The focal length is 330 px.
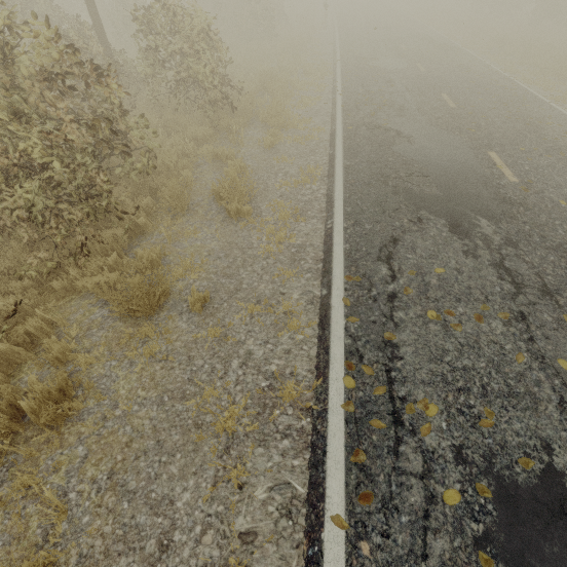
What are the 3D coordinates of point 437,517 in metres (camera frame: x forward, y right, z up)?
(2.72, 1.28, -1.93)

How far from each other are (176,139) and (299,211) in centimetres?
455

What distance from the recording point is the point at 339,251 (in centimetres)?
529

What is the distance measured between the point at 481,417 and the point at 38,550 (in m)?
4.12

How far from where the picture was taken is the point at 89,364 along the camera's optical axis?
13.6ft

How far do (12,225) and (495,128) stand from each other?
36.6 ft

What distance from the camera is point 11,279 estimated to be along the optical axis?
5.23 meters

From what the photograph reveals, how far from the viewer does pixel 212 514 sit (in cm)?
301

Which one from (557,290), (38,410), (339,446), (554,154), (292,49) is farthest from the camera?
(292,49)

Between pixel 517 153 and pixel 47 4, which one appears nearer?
pixel 517 153

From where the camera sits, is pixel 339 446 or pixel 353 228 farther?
pixel 353 228

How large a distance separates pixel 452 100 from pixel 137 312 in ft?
38.6

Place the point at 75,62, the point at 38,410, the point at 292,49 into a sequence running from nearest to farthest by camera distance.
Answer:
1. the point at 38,410
2. the point at 75,62
3. the point at 292,49

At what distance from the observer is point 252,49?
52.1 ft

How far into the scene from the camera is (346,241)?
5.45 m

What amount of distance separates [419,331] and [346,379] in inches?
45.8

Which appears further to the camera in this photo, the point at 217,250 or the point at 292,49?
the point at 292,49

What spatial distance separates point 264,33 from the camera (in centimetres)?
1954

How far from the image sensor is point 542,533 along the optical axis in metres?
2.57

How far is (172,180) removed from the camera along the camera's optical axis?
6.01 meters

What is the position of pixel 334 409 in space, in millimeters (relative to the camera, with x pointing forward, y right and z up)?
(3455, 541, -1313)

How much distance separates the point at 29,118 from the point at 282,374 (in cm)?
490

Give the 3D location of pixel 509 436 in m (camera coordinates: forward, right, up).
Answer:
(3.10, 2.19, -1.47)
